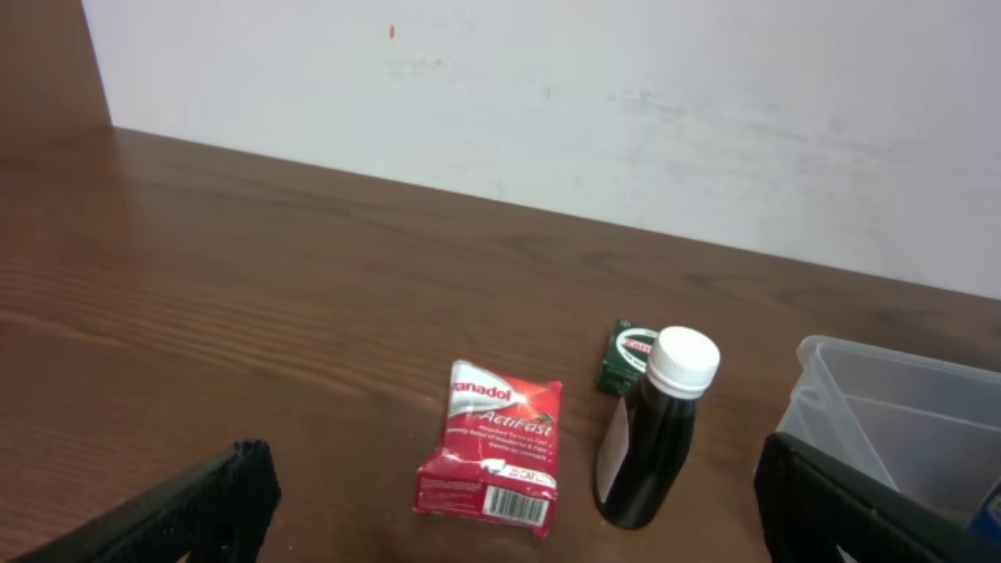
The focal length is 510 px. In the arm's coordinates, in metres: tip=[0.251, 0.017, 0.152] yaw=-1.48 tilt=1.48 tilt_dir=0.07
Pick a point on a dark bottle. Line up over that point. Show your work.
Dark bottle: pixel (648, 437)
Where the gripper would land: below the picture
Error right in the picture ≈ 0.087 m
Error up in the picture ≈ 0.104 m
Picture right, in the arm's axes = (cos(yaw), sin(yaw)) = (cos(-1.48), sin(-1.48)) = (0.091, -0.996)
Picture up, in the arm's axes = (-sin(yaw), cos(yaw)) = (0.996, 0.091)
Move = error right * picture right + error up * picture up = 0.087 * (0.091, -0.996) + 0.104 * (0.996, 0.091) = (0.112, -0.077) m
New position = tip + move = (0.251, 0.017) + (0.112, -0.077) = (0.363, -0.060) m
Length of the move = sqrt(0.112^2 + (-0.077)^2) = 0.136 m
Lined up before the move (within 0.02 m)? 0.136 >= 0.02, so no
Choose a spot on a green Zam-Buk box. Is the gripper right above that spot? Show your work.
Green Zam-Buk box: pixel (631, 343)
Where the gripper would land: below the picture
Error right in the picture ≈ 0.118 m
Error up in the picture ≈ 0.230 m
Picture right, in the arm's axes = (cos(yaw), sin(yaw)) = (cos(-1.48), sin(-1.48)) = (0.091, -0.996)
Picture up, in the arm's axes = (-sin(yaw), cos(yaw)) = (0.996, 0.091)
Move = error right * picture right + error up * picture up = 0.118 * (0.091, -0.996) + 0.230 * (0.996, 0.091) = (0.240, -0.097) m
New position = tip + move = (0.251, 0.017) + (0.240, -0.097) = (0.491, -0.080) m
Length of the move = sqrt(0.240^2 + (-0.097)^2) = 0.259 m
Lined up (within 0.02 m)? 0.259 >= 0.02, so no
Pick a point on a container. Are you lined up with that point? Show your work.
Container: pixel (895, 412)
Where the gripper would land: below the picture
Error right in the picture ≈ 0.244 m
Error up in the picture ≈ 0.143 m
Picture right, in the arm's axes = (cos(yaw), sin(yaw)) = (cos(-1.48), sin(-1.48)) = (0.091, -0.996)
Picture up, in the arm's axes = (-sin(yaw), cos(yaw)) = (0.996, 0.091)
Move = error right * picture right + error up * picture up = 0.244 * (0.091, -0.996) + 0.143 * (0.996, 0.091) = (0.165, -0.230) m
New position = tip + move = (0.251, 0.017) + (0.165, -0.230) = (0.416, -0.213) m
Length of the move = sqrt(0.165^2 + (-0.230)^2) = 0.283 m
Lined up (within 0.02 m)? 0.283 >= 0.02, so no
